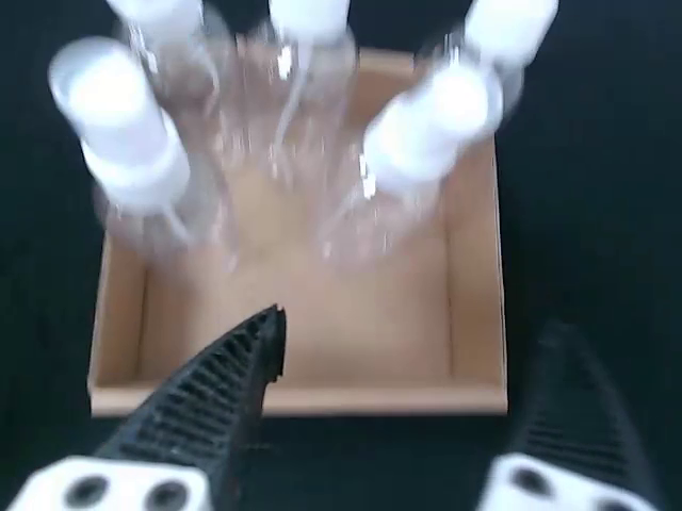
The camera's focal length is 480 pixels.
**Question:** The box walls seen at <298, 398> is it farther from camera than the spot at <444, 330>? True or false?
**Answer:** False.

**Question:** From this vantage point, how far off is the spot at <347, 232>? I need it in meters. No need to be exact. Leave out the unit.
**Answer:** 0.23

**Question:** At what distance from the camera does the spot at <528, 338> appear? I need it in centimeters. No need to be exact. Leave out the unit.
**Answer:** 24

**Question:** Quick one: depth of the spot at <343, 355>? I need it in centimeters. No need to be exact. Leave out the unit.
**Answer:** 23

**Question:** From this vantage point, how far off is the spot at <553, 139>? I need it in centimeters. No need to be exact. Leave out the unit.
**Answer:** 26

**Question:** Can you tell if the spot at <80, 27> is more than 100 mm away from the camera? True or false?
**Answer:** True.

